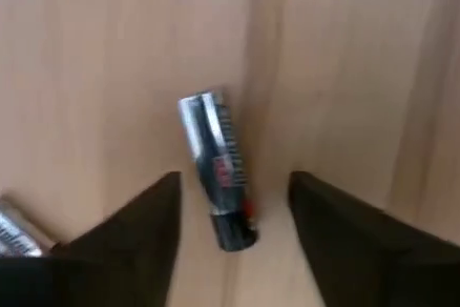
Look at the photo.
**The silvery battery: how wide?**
1.2cm

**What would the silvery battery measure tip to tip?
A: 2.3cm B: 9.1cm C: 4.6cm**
C: 4.6cm

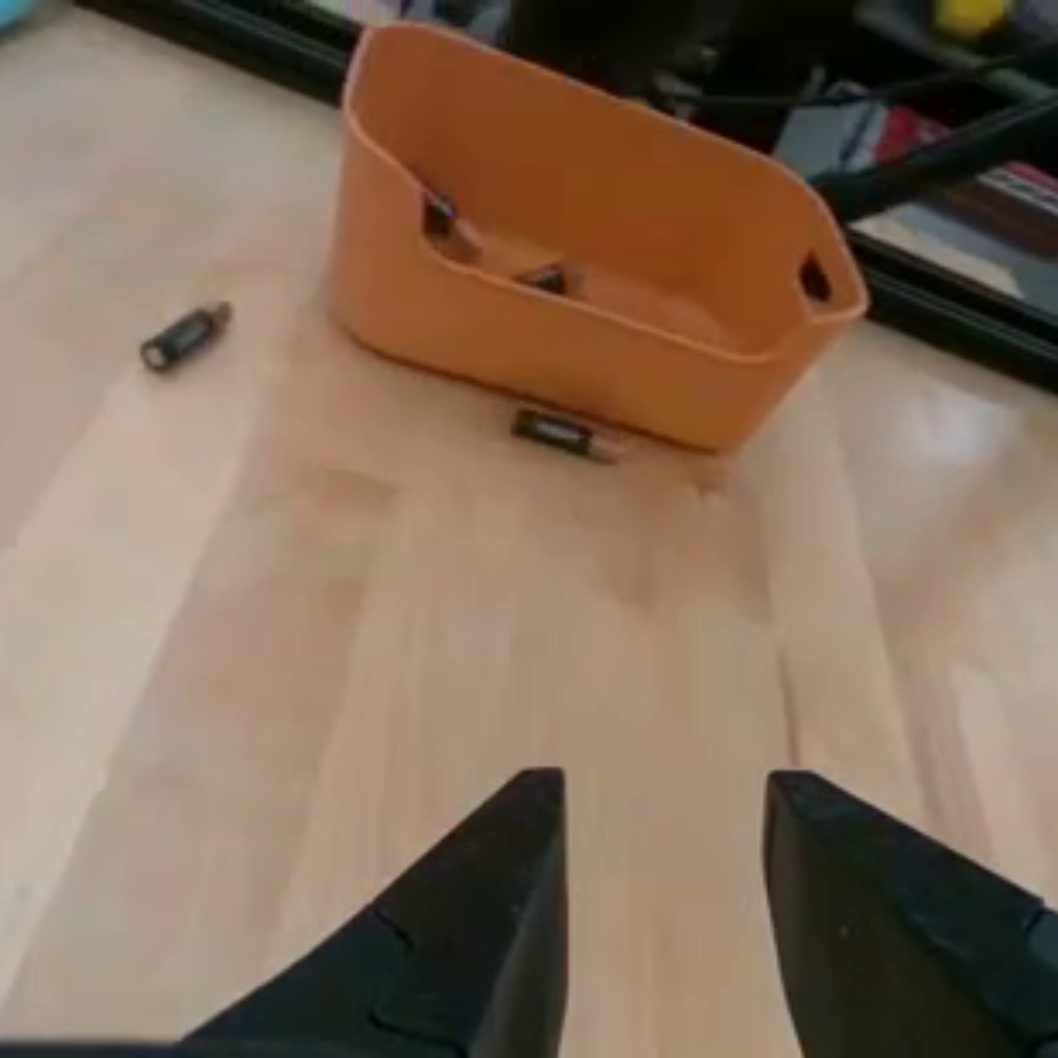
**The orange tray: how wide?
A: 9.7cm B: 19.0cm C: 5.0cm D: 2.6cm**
B: 19.0cm

